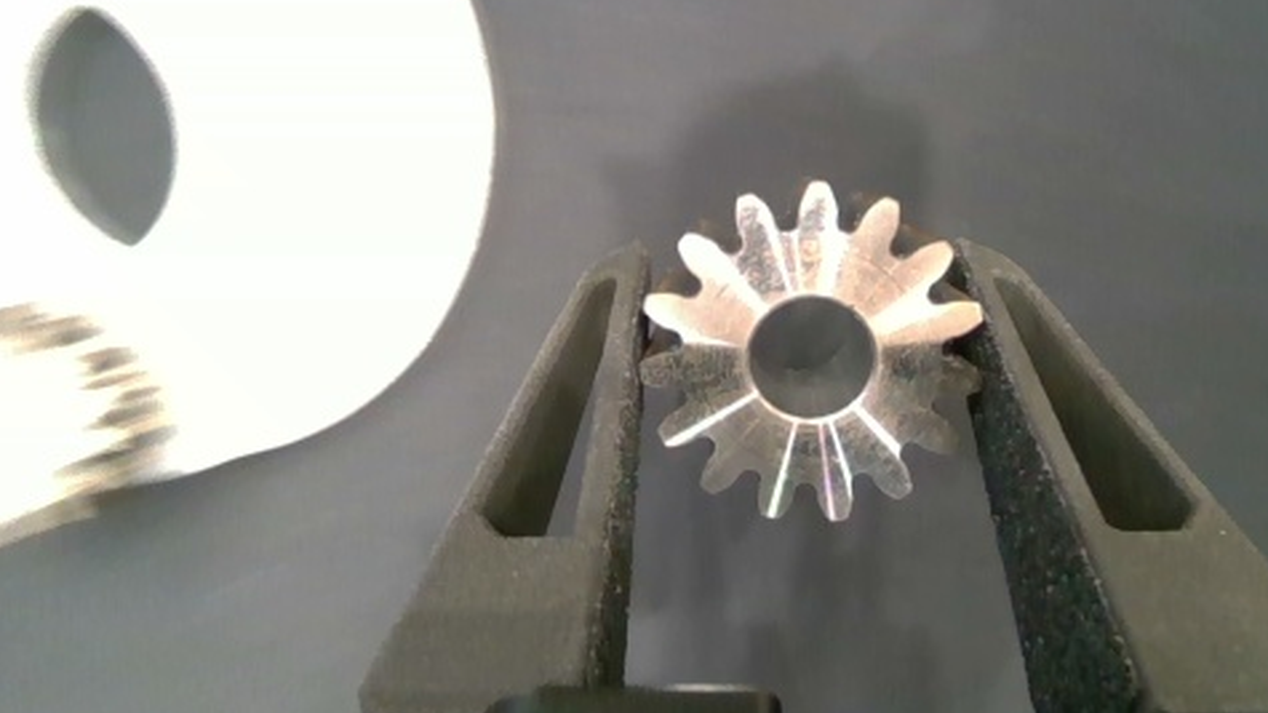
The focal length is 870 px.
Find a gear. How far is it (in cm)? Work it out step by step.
Position in the image: (767, 372)
Endpoints: (805, 480), (818, 182)
Apparent size = sqrt((818 - 805)^2 + (480 - 182)^2) = 298 px
Physical size: about 3.6 cm
Depth = focal length * physical size / apparent size = 870 * 3.6 / 298 = 10.5 cm
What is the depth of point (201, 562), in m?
0.189
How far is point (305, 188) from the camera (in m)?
0.168
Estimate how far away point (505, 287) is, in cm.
17.4
